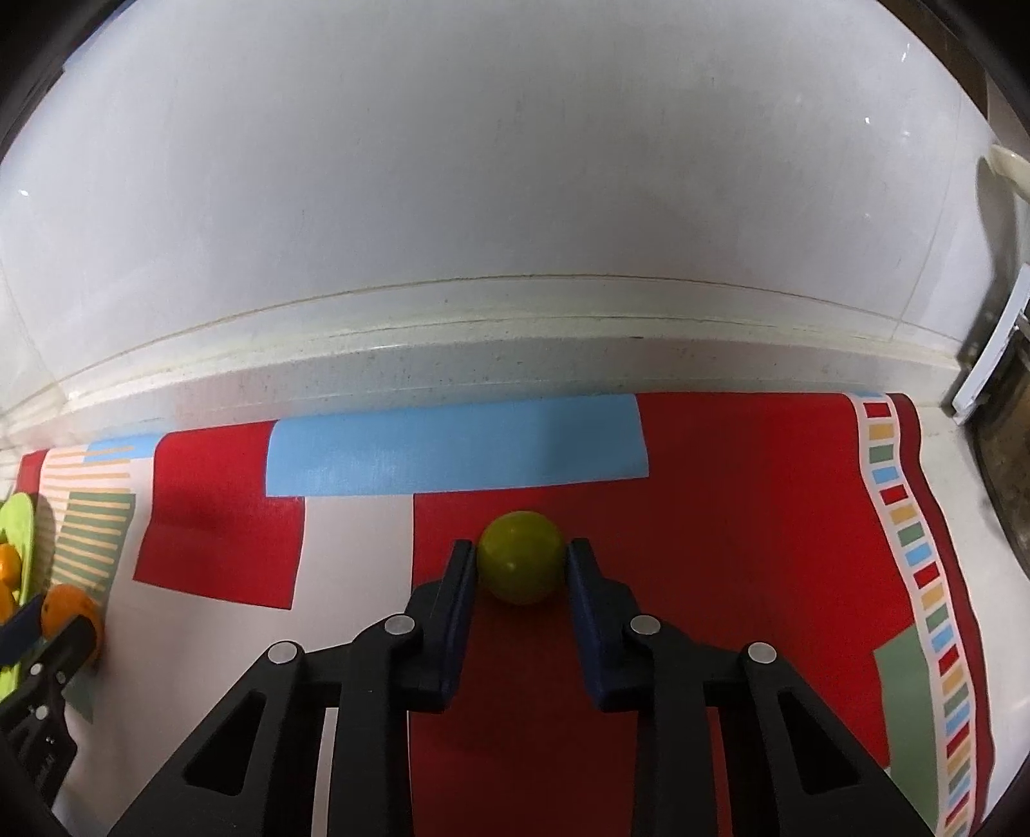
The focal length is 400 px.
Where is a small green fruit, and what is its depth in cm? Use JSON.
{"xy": [522, 555], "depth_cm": 11.0}
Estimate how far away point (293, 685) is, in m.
0.056
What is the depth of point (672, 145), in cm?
10.4
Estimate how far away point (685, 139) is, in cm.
10.2
